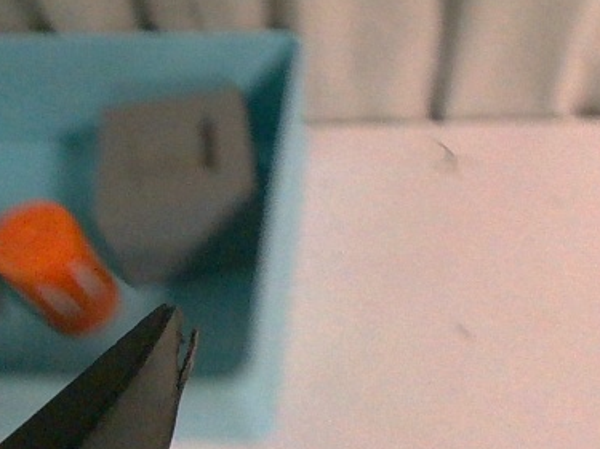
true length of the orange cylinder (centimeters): 8.9
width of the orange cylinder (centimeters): 4.2
